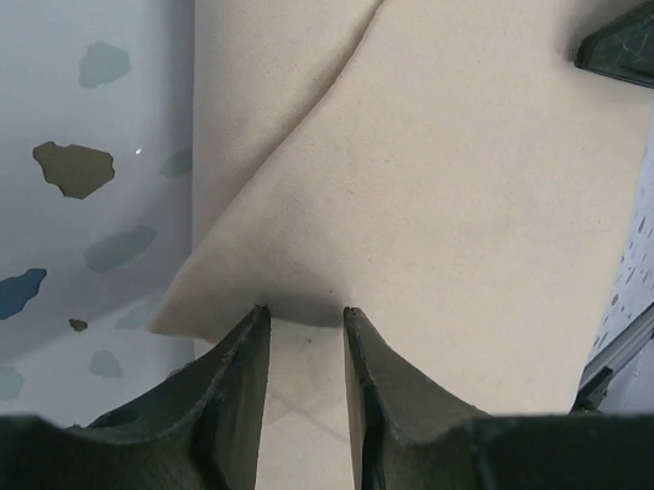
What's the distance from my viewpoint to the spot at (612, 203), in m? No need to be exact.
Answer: 0.26 metres from the camera.
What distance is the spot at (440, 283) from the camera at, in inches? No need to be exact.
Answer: Close to 8 inches.
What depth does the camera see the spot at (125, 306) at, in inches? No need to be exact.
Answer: 6 inches.
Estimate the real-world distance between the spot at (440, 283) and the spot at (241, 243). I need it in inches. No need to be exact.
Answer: 4 inches or so.
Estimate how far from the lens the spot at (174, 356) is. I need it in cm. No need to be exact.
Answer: About 17 centimetres from the camera.
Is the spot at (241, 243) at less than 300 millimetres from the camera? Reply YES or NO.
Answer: YES.
